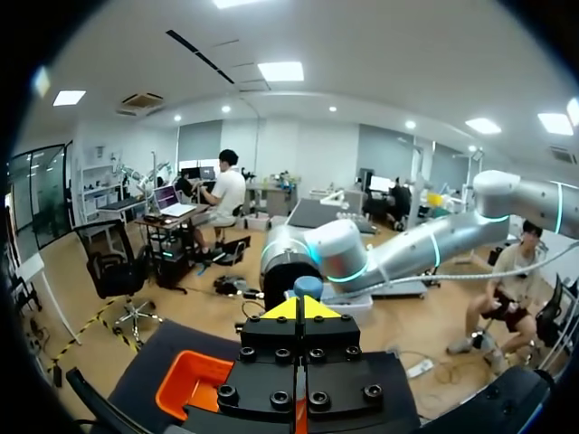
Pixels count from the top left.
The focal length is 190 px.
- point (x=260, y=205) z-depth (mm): 3673
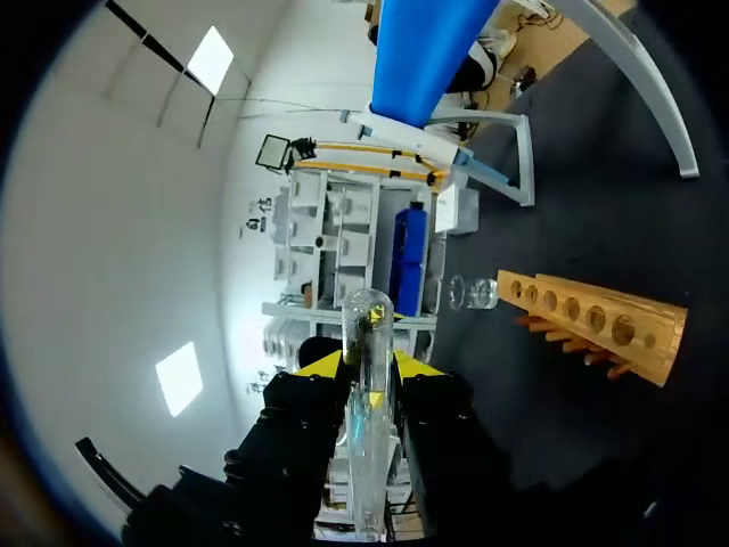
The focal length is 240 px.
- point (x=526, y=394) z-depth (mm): 267
